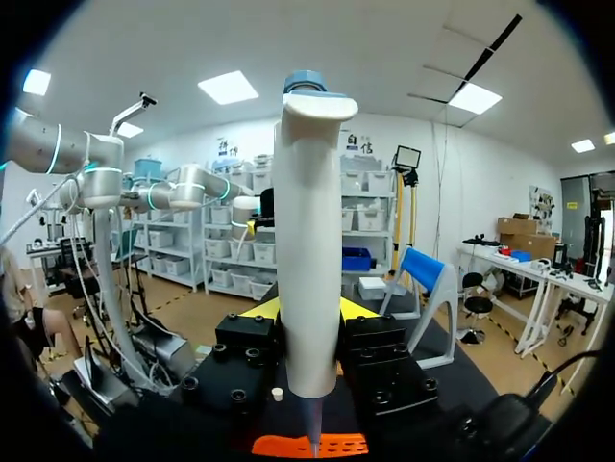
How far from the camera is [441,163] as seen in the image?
8.021 ft

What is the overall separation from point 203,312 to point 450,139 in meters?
4.16

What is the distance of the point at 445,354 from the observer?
0.36 meters

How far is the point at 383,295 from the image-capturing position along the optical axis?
0.83 metres

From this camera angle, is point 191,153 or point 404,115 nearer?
point 404,115

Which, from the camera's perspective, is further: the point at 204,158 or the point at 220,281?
the point at 204,158

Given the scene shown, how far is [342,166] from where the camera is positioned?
2.64m

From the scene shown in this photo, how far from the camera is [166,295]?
213.1cm

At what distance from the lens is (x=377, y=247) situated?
8.631 feet

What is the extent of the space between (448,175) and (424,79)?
148.2 centimetres

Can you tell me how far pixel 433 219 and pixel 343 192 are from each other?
1443mm

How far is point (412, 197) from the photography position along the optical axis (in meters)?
2.15

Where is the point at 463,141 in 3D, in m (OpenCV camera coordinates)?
(2.440, -1.327, 2.379)

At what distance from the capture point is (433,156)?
2460 mm

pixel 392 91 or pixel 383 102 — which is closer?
pixel 392 91

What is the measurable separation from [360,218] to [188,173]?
172.6 cm

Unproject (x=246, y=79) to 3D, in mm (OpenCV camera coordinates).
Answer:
(-729, -1624, 1761)

